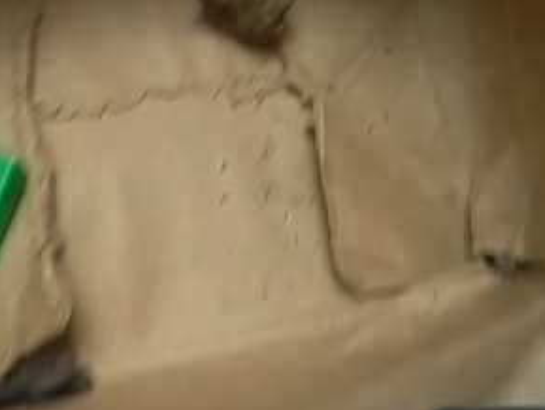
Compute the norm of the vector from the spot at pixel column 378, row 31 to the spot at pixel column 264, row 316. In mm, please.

118

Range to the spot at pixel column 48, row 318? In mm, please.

205

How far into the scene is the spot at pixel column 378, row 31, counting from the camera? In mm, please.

255

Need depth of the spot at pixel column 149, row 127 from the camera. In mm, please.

228

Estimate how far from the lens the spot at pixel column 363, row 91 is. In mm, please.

248

